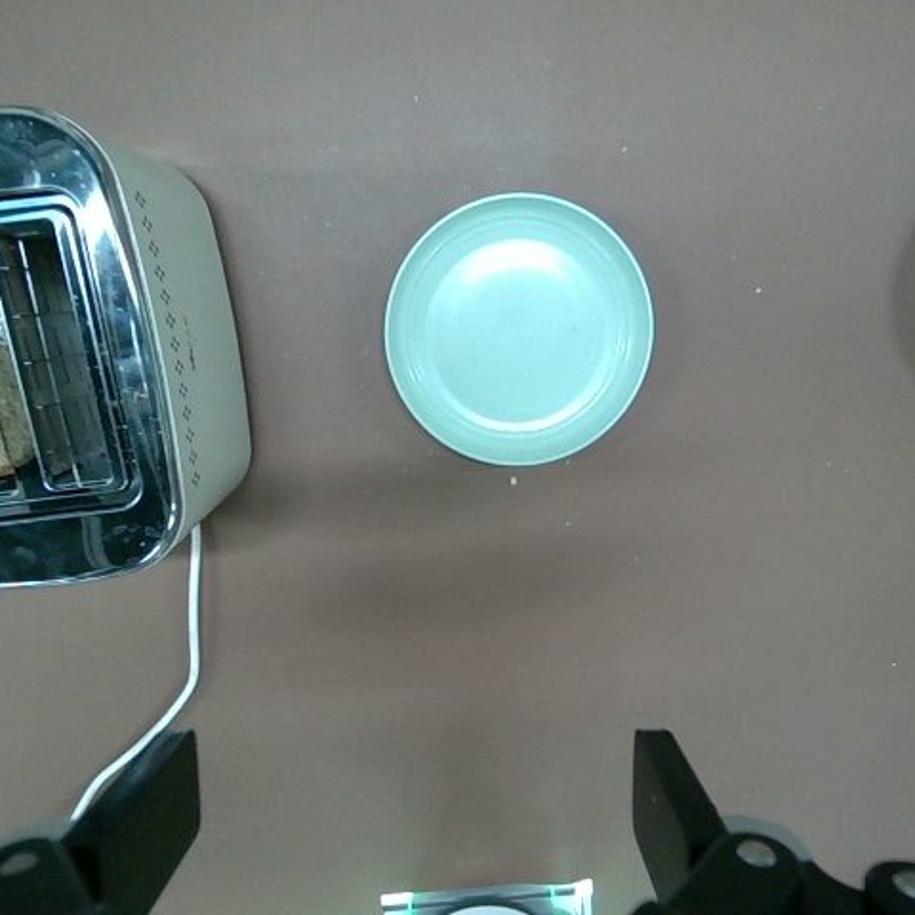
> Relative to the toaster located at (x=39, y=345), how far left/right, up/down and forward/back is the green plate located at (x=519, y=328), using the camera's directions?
275 millimetres to the right, 38 millimetres up, 160 millimetres forward
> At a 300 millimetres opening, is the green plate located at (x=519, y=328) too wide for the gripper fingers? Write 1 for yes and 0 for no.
0
